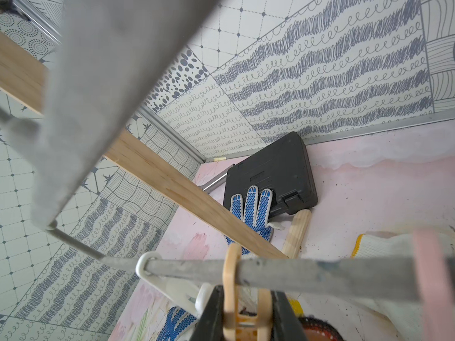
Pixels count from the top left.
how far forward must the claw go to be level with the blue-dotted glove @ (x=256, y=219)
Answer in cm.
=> Estimated 30.7 centimetres.
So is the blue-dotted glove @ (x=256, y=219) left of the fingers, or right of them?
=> Confirmed: right.
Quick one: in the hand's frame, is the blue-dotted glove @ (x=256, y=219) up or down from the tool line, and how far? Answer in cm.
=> Shift 18.9 centimetres down.
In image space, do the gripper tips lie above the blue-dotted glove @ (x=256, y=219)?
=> No.
